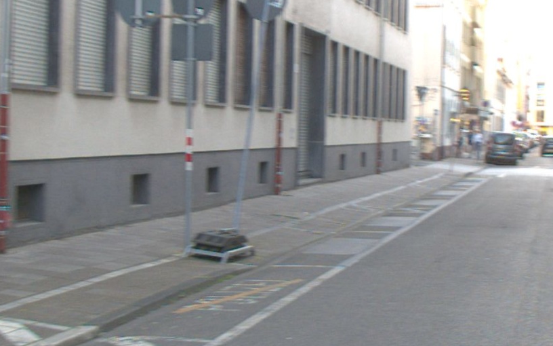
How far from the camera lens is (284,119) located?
83.1 ft

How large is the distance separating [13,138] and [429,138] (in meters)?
48.1

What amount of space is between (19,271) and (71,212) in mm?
3601

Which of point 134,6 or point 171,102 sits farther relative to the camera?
point 171,102

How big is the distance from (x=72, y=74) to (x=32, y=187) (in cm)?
152

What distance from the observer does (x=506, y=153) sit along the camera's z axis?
62.4 metres

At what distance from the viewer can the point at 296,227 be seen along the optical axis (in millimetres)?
17540

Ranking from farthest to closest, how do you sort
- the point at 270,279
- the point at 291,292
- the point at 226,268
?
1. the point at 226,268
2. the point at 270,279
3. the point at 291,292

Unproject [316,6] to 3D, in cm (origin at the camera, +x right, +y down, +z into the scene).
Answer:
(105, -414, 2844)

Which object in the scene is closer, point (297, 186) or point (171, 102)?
point (171, 102)

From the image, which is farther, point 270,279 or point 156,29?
point 156,29

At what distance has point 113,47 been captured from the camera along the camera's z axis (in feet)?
51.3

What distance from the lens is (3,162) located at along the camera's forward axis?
12.3 metres

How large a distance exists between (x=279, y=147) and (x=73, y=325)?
1639cm

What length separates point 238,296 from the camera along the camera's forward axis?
10196 mm

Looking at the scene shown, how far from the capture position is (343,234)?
16457mm

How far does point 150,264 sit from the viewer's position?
1195cm

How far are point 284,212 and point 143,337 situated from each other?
11.8 metres

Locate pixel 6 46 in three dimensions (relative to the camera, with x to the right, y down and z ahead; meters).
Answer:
(-3.02, -1.35, 12.20)

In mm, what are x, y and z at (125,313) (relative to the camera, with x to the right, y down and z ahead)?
(-1264, 1124, 9251)

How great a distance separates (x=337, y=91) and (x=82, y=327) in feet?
76.9

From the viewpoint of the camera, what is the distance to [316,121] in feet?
97.6

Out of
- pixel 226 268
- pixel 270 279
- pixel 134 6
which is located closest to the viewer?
pixel 270 279
